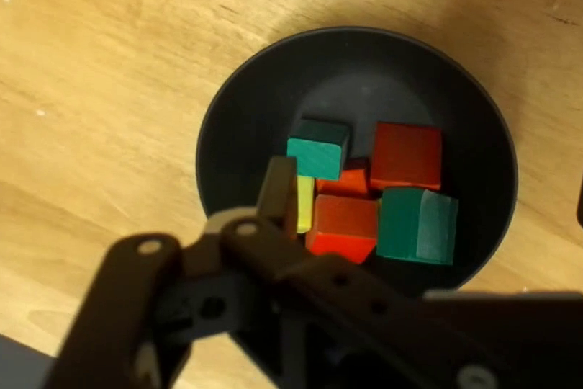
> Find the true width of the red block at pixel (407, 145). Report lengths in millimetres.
40 mm
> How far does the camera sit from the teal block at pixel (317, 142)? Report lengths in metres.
0.303 m
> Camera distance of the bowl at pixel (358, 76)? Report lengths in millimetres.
322 mm
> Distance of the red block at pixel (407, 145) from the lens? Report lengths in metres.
0.315 m
